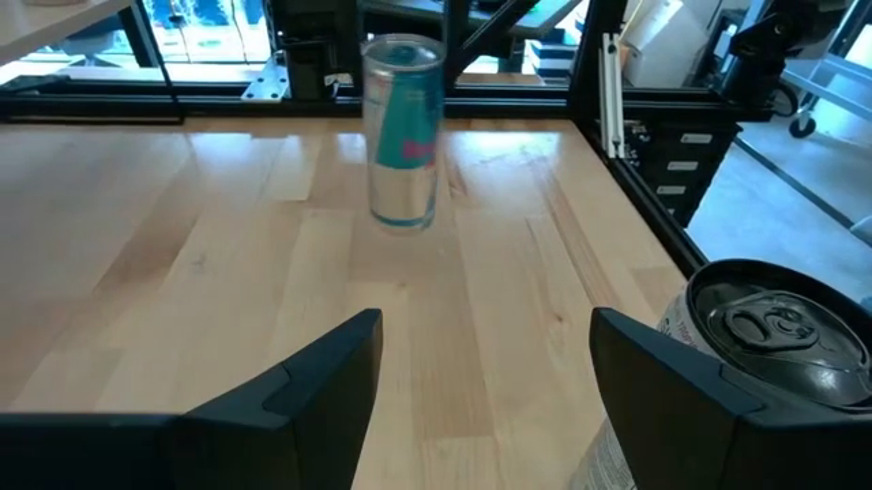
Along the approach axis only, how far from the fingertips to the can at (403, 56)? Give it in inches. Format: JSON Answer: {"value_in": 8}
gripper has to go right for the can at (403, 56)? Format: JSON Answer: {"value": false}
